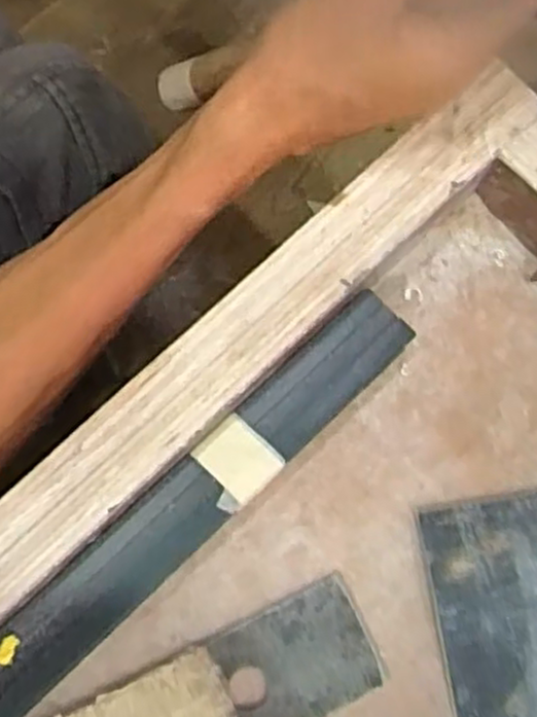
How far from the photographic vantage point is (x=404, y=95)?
0.306 meters

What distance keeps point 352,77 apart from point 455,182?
2.82 inches

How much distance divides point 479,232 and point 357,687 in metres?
0.218

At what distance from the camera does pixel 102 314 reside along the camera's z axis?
328mm

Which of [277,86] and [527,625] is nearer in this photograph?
[277,86]

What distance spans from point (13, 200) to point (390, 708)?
0.307 metres

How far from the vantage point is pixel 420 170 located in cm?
34.1

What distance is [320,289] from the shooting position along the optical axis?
0.328 m

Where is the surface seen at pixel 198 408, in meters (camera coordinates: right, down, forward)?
(-0.029, 0.021, 0.315)

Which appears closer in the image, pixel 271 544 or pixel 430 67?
pixel 430 67

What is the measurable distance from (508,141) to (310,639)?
0.768 ft

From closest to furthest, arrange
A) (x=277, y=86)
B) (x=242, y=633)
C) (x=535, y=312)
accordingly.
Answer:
(x=277, y=86) < (x=242, y=633) < (x=535, y=312)

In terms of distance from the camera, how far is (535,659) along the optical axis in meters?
0.333

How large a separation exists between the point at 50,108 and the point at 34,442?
18.7 cm

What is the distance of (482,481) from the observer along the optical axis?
35.6 centimetres

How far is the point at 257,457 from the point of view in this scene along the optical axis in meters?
0.330

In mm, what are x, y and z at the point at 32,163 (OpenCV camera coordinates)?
(-125, -104, 410)

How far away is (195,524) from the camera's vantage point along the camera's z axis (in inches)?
12.64

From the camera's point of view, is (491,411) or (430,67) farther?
(491,411)

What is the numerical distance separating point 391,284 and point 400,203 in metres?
0.050

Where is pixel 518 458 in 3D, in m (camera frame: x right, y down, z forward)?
(0.116, 0.046, 0.359)

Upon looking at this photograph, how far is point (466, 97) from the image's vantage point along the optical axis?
35.1cm

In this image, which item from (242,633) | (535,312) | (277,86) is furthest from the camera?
(535,312)
